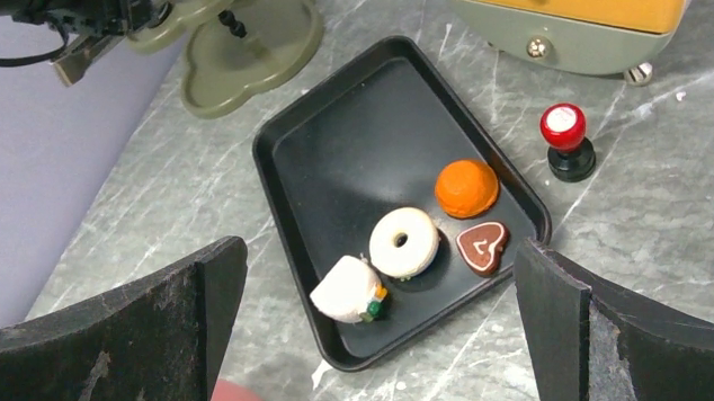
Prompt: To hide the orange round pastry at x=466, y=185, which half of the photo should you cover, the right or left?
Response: right

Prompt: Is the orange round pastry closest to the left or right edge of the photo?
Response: right

